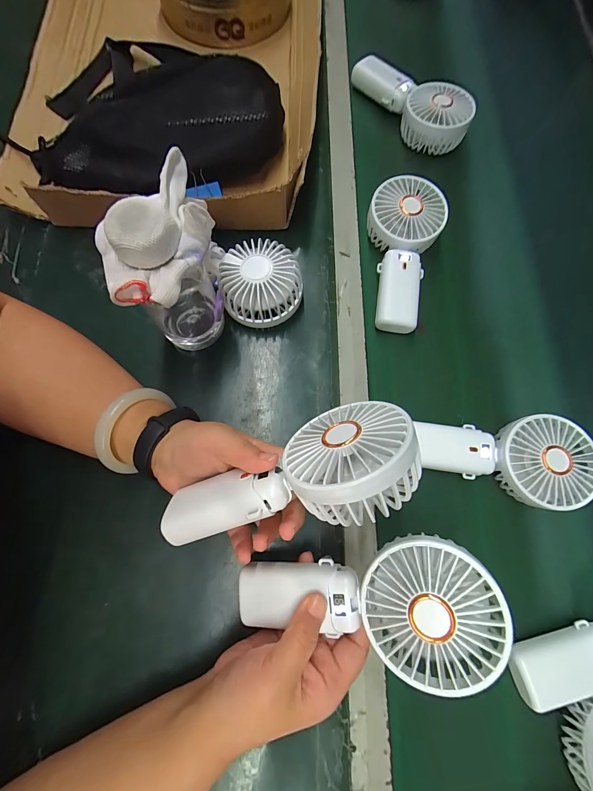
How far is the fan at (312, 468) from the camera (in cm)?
22.9
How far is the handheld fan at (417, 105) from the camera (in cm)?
44.5
